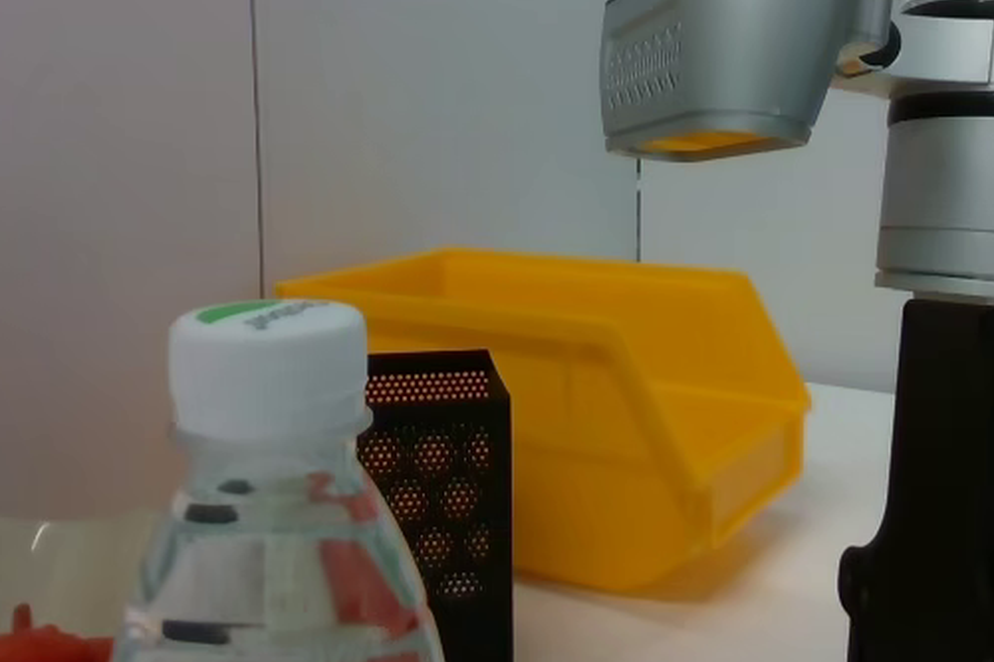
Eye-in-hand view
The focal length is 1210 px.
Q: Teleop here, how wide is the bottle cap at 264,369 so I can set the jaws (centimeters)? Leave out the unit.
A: 3.1
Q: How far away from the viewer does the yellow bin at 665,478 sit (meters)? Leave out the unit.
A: 0.475
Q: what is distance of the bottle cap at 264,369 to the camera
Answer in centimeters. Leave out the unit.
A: 18.7
